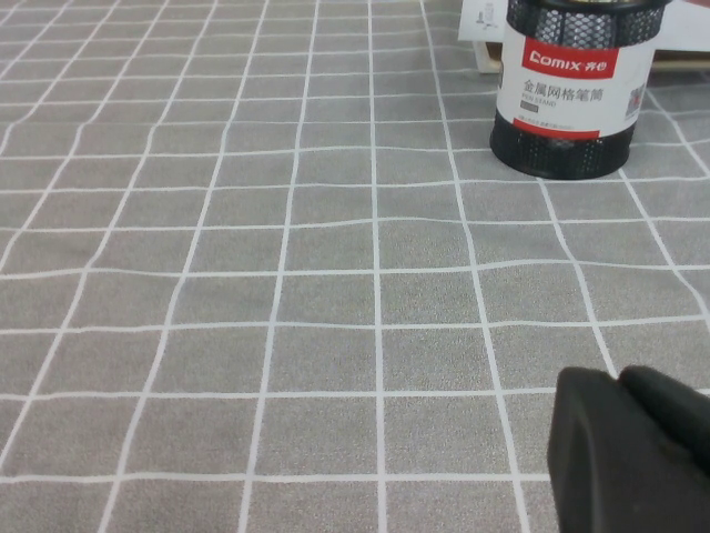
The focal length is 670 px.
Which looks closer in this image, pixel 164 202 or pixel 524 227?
pixel 524 227

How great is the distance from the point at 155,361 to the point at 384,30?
393 mm

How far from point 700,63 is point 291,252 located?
326 millimetres

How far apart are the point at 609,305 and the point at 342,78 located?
290 mm

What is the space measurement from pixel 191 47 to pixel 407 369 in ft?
1.316

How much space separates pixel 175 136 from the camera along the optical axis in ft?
1.505

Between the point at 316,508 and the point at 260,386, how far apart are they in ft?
0.206

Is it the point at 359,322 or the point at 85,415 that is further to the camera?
the point at 359,322

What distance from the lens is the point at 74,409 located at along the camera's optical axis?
11.17 inches

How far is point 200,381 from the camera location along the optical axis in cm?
29.2

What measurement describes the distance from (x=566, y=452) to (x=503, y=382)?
179 mm

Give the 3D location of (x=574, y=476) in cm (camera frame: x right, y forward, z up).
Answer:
(3.4, 10.4, -3.1)

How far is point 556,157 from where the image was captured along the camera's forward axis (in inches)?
15.38

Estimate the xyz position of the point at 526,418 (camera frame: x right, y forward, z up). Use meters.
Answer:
(0.071, 0.269, -0.057)

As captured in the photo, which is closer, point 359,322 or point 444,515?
point 444,515

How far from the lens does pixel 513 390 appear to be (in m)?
0.280

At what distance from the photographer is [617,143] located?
15.28 inches

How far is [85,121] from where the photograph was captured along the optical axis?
48.1cm

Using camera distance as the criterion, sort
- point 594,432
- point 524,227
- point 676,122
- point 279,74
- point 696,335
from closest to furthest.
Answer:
point 594,432, point 696,335, point 524,227, point 676,122, point 279,74

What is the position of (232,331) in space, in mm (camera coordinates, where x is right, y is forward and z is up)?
(-54, 314, -26)

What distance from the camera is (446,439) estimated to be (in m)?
0.263

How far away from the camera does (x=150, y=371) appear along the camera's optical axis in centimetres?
29.8

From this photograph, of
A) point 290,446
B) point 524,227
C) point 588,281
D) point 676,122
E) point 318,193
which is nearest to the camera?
point 290,446
